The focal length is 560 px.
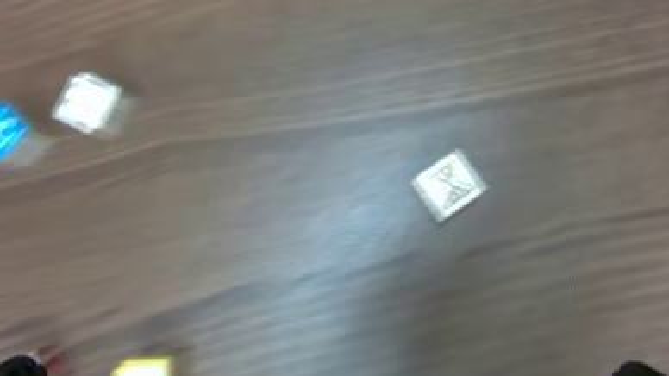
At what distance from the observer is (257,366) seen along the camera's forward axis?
35.2cm

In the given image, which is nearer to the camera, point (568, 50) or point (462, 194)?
point (462, 194)

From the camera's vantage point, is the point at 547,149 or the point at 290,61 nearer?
the point at 547,149

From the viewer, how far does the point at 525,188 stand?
34.0cm

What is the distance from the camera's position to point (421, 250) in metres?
0.345

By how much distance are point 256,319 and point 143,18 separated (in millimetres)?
216

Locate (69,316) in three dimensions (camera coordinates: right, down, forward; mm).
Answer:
(-175, 85, 371)

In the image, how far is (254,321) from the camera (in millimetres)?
354

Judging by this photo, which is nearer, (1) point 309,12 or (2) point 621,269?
(2) point 621,269

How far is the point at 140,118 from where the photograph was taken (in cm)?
37.5

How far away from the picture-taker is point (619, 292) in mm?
329

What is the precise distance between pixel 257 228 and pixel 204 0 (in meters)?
0.157

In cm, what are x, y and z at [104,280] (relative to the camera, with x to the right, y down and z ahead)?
(-15.1, 6.1, 37.0)

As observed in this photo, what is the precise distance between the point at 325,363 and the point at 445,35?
21.9 centimetres

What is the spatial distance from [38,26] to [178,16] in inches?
4.04

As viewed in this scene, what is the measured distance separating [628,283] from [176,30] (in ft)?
1.076

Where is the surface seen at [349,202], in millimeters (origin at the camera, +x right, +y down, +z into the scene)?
(10, 9, 352)

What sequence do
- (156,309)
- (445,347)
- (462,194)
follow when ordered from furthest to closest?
(156,309) > (445,347) > (462,194)

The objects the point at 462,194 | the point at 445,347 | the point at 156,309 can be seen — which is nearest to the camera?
the point at 462,194

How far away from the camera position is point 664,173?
0.330 m

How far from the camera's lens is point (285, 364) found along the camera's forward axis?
1.148 ft

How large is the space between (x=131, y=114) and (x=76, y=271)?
11.1 centimetres

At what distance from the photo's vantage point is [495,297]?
1.107 feet
